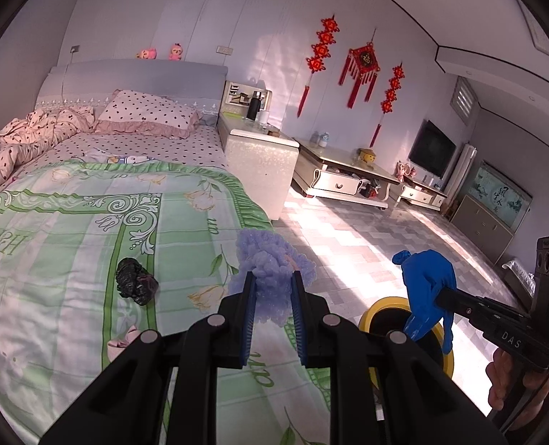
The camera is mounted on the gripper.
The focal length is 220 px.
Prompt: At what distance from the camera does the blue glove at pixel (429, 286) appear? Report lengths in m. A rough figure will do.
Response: 0.15

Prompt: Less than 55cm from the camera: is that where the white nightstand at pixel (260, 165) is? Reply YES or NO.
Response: NO

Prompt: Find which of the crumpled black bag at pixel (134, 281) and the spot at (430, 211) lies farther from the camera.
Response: spot at (430, 211)

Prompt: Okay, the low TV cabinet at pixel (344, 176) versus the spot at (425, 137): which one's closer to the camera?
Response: low TV cabinet at pixel (344, 176)

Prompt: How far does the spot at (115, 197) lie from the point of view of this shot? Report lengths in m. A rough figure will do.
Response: 0.53

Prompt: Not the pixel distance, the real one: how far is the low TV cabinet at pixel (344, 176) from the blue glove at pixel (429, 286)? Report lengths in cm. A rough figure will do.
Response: 220

